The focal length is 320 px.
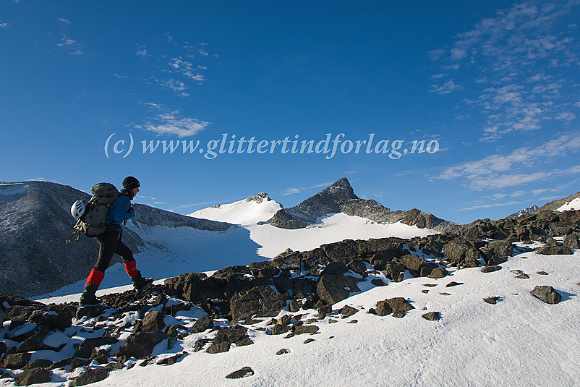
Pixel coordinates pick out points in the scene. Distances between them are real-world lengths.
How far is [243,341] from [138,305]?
2.72m

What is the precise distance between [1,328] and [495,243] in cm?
939

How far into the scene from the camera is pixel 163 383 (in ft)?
11.7

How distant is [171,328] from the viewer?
5.13 meters

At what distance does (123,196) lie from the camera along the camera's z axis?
6.67 meters

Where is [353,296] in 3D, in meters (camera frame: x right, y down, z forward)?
(1.19, 1.94, 6.07)

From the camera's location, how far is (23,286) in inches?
498

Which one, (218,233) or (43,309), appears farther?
(218,233)

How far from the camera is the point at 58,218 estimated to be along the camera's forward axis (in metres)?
16.5

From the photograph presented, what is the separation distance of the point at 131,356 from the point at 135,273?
9.89 ft

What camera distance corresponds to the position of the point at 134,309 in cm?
611

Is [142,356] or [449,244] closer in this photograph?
[142,356]

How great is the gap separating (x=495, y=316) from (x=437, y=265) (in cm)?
240

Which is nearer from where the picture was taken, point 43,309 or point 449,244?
point 43,309

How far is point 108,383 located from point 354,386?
2.84 metres

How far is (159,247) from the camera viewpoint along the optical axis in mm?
22413

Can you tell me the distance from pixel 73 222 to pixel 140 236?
5961mm

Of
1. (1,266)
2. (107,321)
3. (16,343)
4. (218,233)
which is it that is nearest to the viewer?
(16,343)

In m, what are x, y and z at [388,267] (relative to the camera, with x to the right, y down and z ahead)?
(2.09, 1.57, 6.85)

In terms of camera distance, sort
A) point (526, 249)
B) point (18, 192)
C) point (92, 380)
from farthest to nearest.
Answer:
point (18, 192)
point (526, 249)
point (92, 380)

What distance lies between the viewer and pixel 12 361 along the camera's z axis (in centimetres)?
430

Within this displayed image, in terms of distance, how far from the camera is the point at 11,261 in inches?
513

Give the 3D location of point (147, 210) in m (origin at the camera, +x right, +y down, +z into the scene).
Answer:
(-11.37, 1.41, 25.64)
